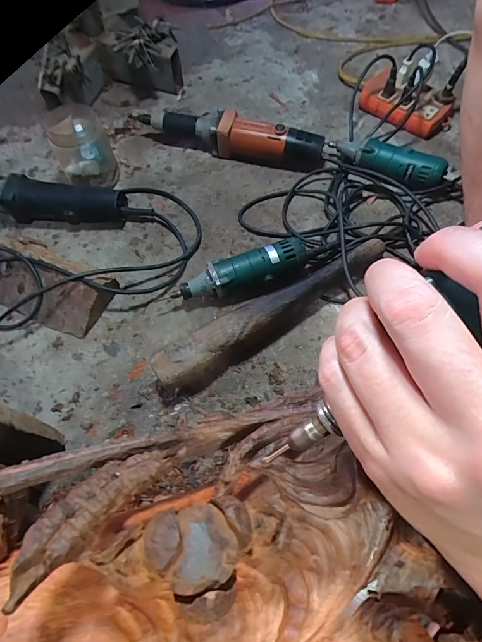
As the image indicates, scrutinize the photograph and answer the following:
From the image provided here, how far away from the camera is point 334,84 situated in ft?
2.68

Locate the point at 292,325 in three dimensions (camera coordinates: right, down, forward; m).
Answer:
(0.076, 0.007, 0.533)

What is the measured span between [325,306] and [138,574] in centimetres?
46.2

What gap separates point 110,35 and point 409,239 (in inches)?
29.10

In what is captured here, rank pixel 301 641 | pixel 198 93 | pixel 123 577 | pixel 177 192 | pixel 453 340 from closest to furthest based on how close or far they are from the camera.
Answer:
1. pixel 453 340
2. pixel 123 577
3. pixel 301 641
4. pixel 177 192
5. pixel 198 93

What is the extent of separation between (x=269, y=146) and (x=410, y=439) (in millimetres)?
675

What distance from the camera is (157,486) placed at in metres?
0.44

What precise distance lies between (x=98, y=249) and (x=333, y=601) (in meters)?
0.59

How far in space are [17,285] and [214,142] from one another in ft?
1.43

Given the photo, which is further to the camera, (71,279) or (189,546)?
(71,279)

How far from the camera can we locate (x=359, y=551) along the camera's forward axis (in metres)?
0.18

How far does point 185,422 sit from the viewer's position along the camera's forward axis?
46.8 centimetres

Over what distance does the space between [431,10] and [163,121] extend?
74.0 centimetres

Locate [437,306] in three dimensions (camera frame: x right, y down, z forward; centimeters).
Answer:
(5.8, -0.4, 10.5)

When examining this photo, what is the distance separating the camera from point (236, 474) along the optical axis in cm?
19.2

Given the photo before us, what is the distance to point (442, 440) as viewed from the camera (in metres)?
0.11

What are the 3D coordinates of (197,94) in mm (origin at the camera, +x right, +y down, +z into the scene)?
(-101, -526, 833)

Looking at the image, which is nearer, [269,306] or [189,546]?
[189,546]

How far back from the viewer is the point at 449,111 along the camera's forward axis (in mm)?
713

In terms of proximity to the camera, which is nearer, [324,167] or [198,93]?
[324,167]

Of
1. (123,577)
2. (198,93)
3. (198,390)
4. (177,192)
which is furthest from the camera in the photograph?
(198,93)

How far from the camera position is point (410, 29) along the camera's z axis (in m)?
0.87

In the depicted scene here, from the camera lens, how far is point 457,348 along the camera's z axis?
0.10 metres
